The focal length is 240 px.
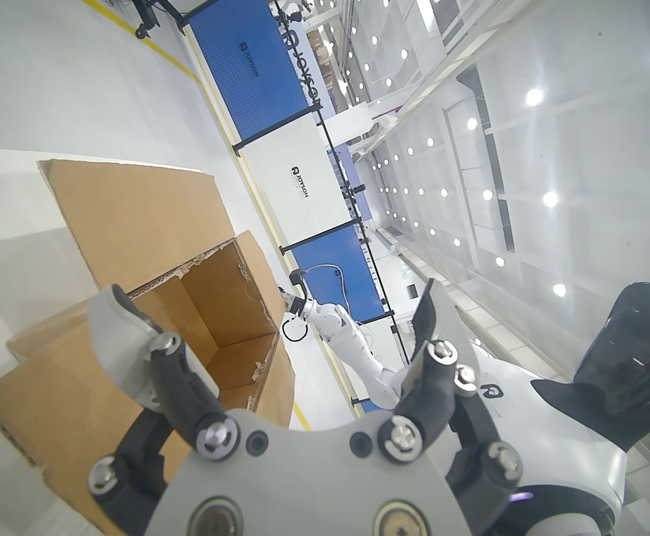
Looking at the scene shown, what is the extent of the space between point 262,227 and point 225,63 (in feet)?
6.158

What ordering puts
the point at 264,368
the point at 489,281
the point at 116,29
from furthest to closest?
1. the point at 489,281
2. the point at 116,29
3. the point at 264,368

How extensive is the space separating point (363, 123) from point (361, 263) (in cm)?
447.5

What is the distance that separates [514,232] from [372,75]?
563.4 cm

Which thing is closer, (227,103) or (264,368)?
(264,368)

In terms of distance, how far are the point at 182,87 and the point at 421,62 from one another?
5226 mm

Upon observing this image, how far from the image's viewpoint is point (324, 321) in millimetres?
760

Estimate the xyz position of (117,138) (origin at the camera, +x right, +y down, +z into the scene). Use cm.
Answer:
(-105.1, -72.9, 125.4)

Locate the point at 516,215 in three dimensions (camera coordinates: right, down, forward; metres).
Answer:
(4.215, -1.170, 4.799)

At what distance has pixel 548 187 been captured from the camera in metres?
4.053

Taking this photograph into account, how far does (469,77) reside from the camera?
468.4 cm

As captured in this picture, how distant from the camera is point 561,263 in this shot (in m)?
4.231

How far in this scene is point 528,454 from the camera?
305 millimetres

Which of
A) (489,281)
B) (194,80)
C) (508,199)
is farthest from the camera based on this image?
(489,281)

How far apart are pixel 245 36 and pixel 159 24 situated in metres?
0.865

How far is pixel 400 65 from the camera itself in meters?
5.663

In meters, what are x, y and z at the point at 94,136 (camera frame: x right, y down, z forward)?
(-1.060, -0.669, 1.116)

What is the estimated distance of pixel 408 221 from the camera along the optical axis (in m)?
7.893

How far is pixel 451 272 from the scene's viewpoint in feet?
23.240

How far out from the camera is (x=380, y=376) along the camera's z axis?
2.350 feet

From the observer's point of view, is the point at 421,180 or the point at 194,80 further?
the point at 421,180

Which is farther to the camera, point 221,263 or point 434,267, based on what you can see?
point 434,267

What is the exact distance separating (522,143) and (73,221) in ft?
20.257
